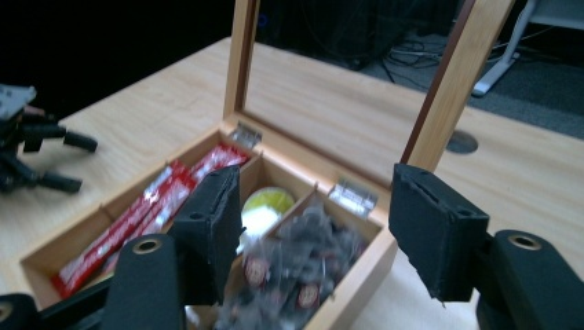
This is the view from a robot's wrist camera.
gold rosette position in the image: Not found
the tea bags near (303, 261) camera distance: 222 mm
